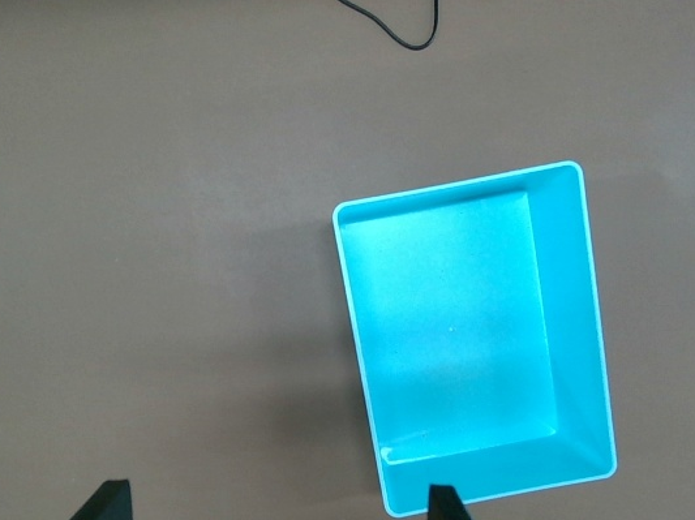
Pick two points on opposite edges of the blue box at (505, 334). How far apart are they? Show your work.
Physical span: about 25.4 cm
Opposite edges: (359, 361), (599, 317)
Span in pixels = sqrt((599 - 359)^2 + (361 - 317)^2) = 244 px
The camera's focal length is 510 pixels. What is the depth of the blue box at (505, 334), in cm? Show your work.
Distance = focal length * physical span / span in pixels = 510 * 25.4 / 244 = 53.1 cm
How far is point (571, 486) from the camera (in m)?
0.614
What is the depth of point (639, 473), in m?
0.614
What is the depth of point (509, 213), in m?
0.576
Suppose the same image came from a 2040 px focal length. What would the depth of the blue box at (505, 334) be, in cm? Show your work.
Distance = focal length * physical span / span in pixels = 2040 * 25.4 / 244 = 212.4 cm
